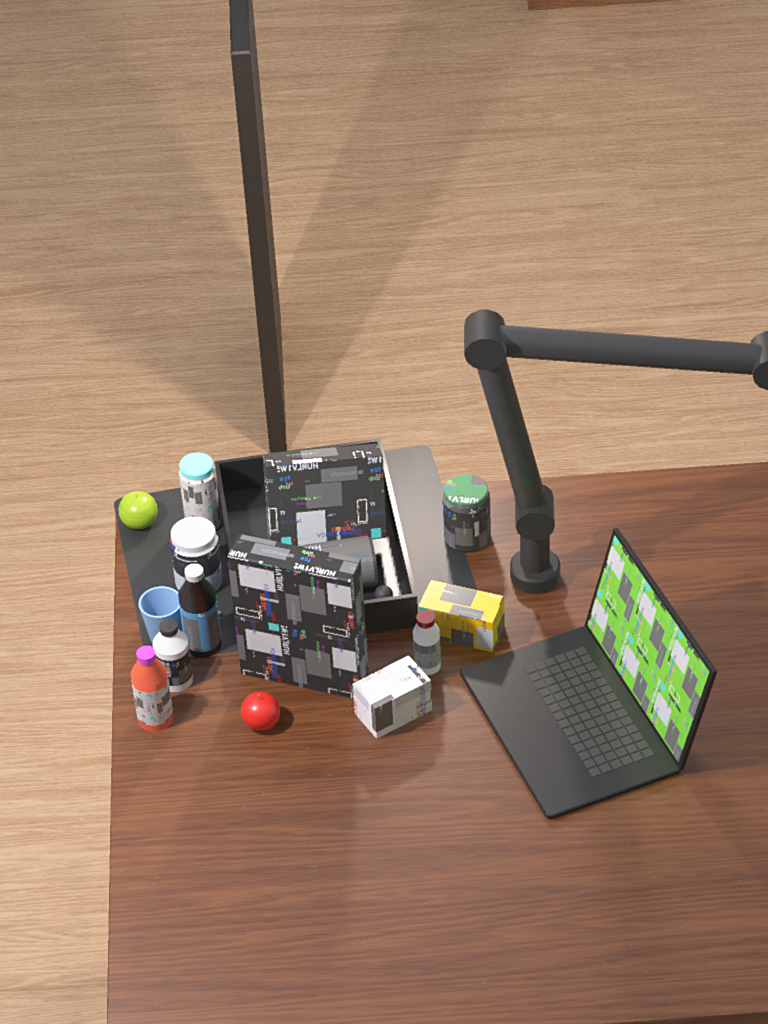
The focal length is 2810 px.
Along the camera's viewing axis, the bottle at x=174, y=655 is 4.65m out.
Along the camera's viewing axis, the jar at x=466, y=512 is 4.85m out.
Along the camera's viewing axis, pixel x=754, y=304 is 6.52m out.
Along the camera's viewing axis, pixel x=314, y=631 is 4.60m out.
Along the camera's viewing axis, pixel x=291, y=607 is 4.58m out.
